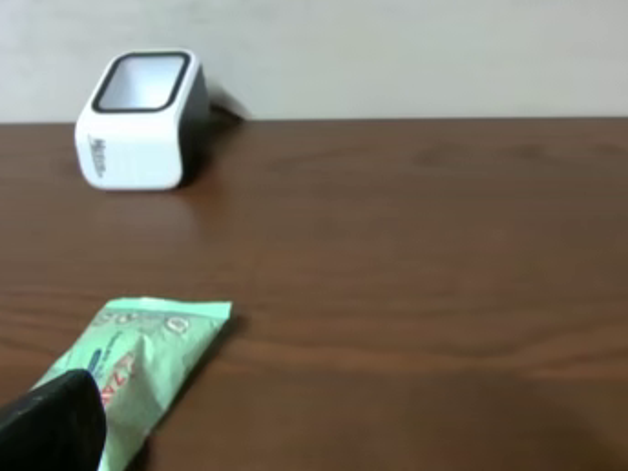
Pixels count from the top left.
> Is the packet @ 148,336 to the gripper's left or to its right?
left
> Forward gap along the approach axis between gripper tips and the packet @ 148,336? Use millimetres. Just the number.
174
